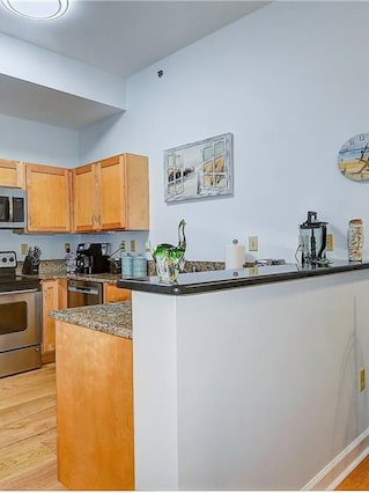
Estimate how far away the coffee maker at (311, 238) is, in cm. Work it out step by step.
Edge pixels: (313, 211), (311, 266)
Physical size ≈ 33.8 cm
Size in pixels = √((313 − 311)² + (266 − 211)²) = 55 px
Focal length ≈ 380 px
Depth = focal length × physical size / size in pixels = 380 × 33.8 / 55 = 233.5 cm
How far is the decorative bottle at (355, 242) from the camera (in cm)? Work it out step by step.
Edge pixels: (355, 218), (355, 262)
Physical size ≈ 25.9 cm
Size in pixels = 262 − 218 = 44 px
Depth = focal length × physical size / size in pixels = 380 × 25.9 / 44 = 223.7 cm
